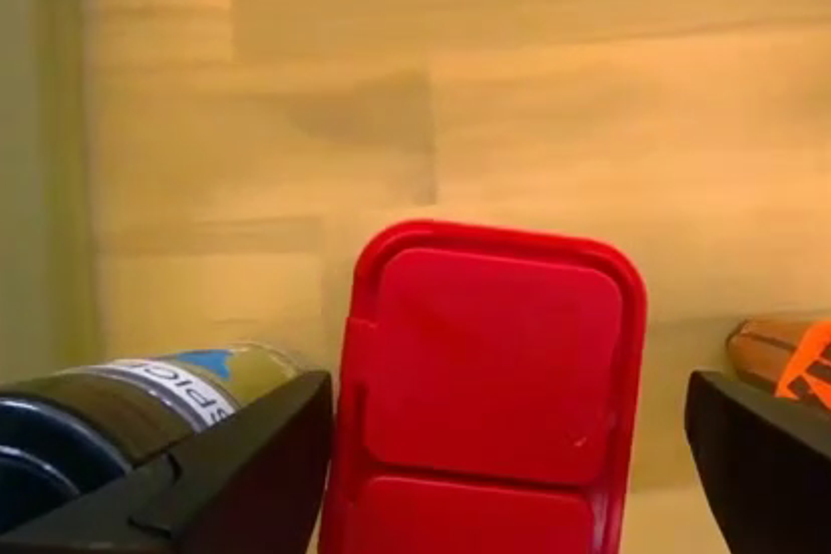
> Is the dark bottle located at x=51, y=416 leftward or rightward of the gripper? Answer in a sentence.
Relative to my fingers, the dark bottle located at x=51, y=416 is on my left.
> Current distance from fingertips to the red-lidded container located at x=486, y=426 in centimeters? Answer in a sentence.
The red-lidded container located at x=486, y=426 sits 1.1 cm from the gripper's fingertips.
> Depth to the dark bottle located at x=51, y=416, please. Measure in centimeters. Answer in a sentence.
The distance between the camera and the dark bottle located at x=51, y=416 comes out to 8.1 cm.
